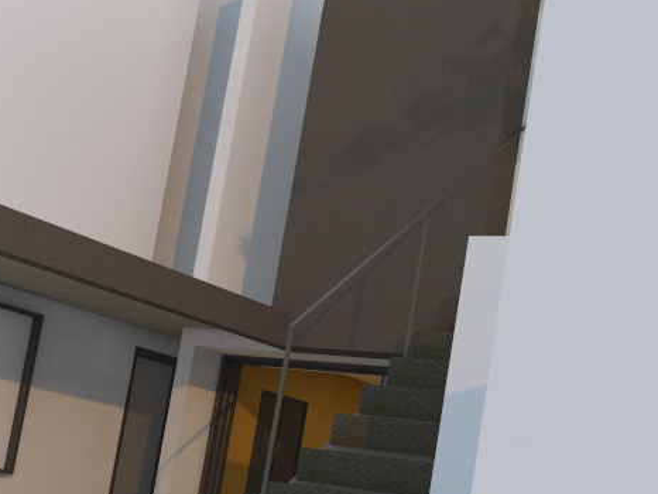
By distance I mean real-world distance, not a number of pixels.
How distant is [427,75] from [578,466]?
8.19 m

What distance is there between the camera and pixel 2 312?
31.8ft

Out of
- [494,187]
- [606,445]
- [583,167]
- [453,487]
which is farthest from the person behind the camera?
[494,187]

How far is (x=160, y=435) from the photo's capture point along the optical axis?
36.8 feet

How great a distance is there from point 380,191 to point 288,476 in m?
3.38

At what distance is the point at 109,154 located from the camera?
10658mm

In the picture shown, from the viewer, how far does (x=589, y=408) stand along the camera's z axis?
4.12ft

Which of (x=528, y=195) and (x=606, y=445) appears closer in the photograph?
(x=606, y=445)

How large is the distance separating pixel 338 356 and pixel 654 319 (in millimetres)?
8268

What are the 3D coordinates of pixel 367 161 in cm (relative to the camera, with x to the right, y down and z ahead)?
(29, -63, 938)

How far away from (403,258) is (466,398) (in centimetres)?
311

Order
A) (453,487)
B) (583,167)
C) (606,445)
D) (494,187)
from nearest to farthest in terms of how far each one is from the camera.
(606,445) < (583,167) < (453,487) < (494,187)

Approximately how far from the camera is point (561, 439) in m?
1.26

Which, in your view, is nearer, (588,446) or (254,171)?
(588,446)

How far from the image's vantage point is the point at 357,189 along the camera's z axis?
9.36m

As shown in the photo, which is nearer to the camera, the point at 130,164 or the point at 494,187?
the point at 494,187

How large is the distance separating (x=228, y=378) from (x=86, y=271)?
9.87 ft

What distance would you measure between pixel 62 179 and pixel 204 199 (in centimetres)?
187

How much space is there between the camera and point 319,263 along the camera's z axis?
9.39m

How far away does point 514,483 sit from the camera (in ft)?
4.19

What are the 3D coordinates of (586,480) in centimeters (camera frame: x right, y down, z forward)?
(26, 23, 123)

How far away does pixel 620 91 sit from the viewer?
4.38ft

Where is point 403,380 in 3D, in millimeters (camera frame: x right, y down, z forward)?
(452, 814, 7552)
